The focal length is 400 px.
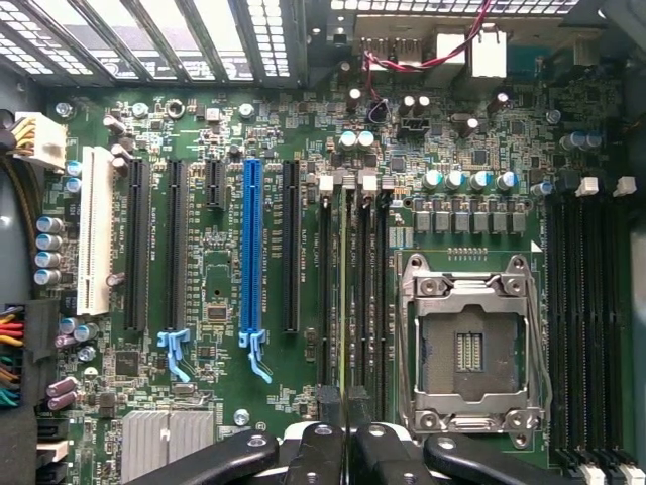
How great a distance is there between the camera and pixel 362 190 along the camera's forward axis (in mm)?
201

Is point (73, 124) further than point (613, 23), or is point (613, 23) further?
point (73, 124)

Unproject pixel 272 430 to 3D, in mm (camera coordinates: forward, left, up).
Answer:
(211, 27, -98)

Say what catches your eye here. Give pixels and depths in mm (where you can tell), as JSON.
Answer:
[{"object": "cpu socket", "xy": [469, 349], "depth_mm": 212}, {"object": "ram", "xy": [342, 293]}]

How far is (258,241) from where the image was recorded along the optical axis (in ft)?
0.692

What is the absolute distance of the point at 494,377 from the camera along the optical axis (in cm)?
21.2

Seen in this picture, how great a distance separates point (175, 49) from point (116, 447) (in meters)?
0.205

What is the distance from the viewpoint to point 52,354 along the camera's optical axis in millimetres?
203

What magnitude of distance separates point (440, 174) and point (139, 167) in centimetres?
16.0

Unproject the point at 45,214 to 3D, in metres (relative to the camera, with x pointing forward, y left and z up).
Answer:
(0.214, 0.151, 0.018)

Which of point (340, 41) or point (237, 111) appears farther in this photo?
point (237, 111)

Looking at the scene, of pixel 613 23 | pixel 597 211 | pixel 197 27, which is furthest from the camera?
pixel 597 211

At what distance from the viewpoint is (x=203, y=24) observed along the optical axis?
0.542ft

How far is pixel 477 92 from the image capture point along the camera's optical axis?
213 mm

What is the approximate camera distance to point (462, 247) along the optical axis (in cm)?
21.7

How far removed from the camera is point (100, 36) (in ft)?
0.570

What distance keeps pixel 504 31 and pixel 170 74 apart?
174mm

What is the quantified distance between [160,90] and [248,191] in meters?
0.078
